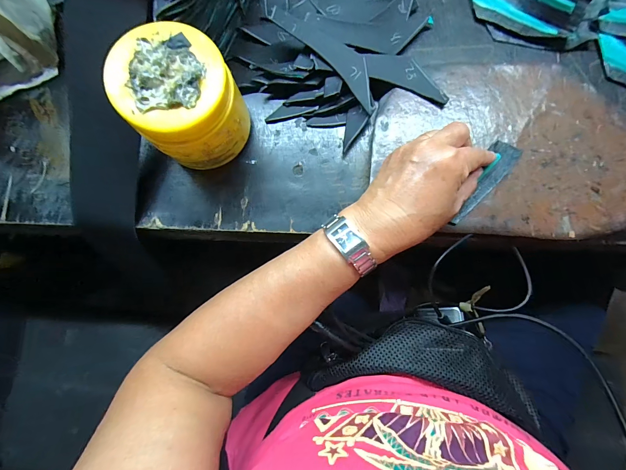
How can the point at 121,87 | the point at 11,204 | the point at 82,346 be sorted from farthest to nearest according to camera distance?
the point at 82,346, the point at 11,204, the point at 121,87

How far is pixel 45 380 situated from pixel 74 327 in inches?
4.16

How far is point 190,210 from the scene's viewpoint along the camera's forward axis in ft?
1.052

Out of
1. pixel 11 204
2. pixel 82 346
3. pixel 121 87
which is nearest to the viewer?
pixel 121 87

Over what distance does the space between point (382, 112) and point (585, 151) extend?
0.195 metres

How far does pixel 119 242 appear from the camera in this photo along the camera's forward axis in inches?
14.19

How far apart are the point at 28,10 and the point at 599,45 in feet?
1.958

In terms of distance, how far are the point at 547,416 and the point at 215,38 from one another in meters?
0.564

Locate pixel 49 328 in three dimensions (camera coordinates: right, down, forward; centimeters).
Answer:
(-44.3, 15.7, 50.8)

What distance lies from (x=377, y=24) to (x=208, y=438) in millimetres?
401

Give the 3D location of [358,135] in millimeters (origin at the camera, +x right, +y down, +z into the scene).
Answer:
(47, -103, 312)

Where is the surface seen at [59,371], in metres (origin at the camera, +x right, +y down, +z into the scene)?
(-0.441, 0.236, 0.526)

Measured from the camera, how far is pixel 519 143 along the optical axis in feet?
0.960

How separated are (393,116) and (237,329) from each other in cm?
24.8

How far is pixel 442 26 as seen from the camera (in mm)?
334

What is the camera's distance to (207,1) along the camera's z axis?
0.282 meters

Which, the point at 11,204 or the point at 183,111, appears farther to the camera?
the point at 11,204

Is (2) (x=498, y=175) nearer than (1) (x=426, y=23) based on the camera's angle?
Yes

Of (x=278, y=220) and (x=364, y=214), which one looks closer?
(x=364, y=214)

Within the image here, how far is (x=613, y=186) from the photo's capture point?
0.928ft

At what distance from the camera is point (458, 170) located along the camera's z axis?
0.226 m

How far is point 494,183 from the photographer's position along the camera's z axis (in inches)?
11.28

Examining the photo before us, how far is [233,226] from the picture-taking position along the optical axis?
314 mm
